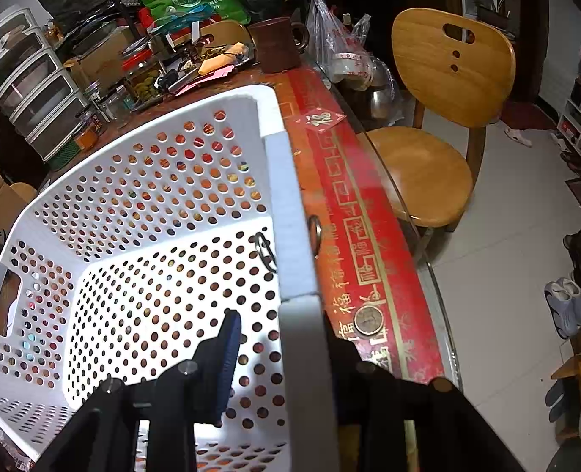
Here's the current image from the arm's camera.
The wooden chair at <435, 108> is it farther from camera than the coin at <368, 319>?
Yep.
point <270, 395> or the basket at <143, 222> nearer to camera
point <270, 395>
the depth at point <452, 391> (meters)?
0.064 m from the camera.
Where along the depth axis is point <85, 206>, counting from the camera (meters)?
Estimated at 0.203 m.
